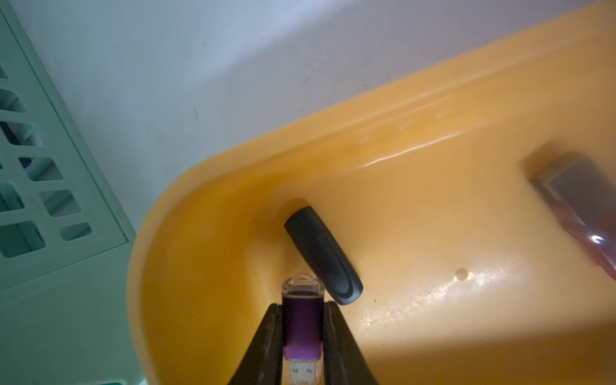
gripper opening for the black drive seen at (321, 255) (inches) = 0.8
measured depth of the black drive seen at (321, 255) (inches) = 4.5
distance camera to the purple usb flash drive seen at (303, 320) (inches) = 3.2
